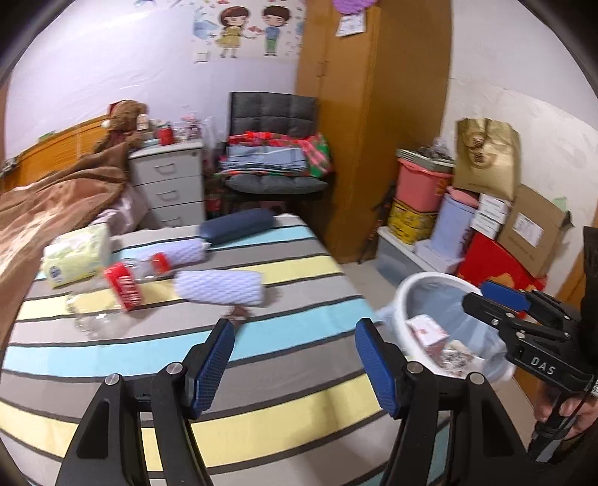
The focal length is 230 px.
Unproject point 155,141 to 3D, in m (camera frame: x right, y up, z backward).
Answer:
(-0.702, 0.596, -0.869)

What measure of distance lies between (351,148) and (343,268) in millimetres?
595

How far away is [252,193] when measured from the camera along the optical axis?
854mm

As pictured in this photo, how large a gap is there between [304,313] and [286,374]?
83mm

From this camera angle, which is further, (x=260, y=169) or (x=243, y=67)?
(x=243, y=67)

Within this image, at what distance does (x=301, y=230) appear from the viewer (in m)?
0.43

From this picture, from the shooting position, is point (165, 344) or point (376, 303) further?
point (376, 303)

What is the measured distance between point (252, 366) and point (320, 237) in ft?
3.53

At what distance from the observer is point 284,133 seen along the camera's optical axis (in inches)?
39.96

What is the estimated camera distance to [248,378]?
19.2 cm

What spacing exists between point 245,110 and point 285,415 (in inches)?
45.37

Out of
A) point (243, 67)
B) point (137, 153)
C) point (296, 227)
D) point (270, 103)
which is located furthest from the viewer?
point (243, 67)

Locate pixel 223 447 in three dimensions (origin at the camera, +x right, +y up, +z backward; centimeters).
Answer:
(-5.9, -15.1, -13.4)

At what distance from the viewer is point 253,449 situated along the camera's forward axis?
13.7cm

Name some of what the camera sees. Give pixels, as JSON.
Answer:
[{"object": "gold paper bag", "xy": [486, 157]}]

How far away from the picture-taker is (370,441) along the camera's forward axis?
5.79 inches

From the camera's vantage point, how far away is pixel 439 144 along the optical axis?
852 mm

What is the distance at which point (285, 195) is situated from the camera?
89.1 centimetres
